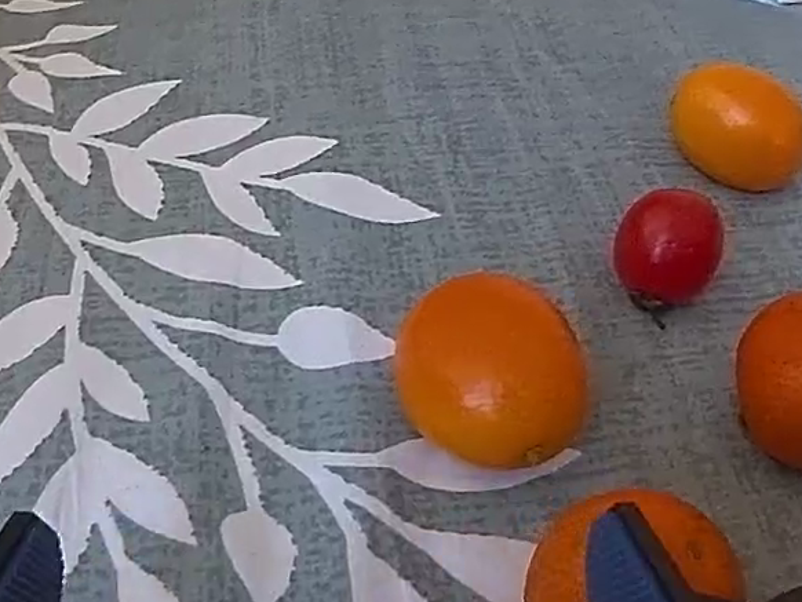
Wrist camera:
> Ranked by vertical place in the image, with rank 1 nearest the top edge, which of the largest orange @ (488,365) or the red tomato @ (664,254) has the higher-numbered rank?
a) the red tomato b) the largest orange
b)
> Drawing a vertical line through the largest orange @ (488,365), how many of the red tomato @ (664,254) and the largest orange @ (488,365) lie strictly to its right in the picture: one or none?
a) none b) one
b)
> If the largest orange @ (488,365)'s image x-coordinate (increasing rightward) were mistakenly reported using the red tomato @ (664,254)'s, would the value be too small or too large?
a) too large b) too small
a)
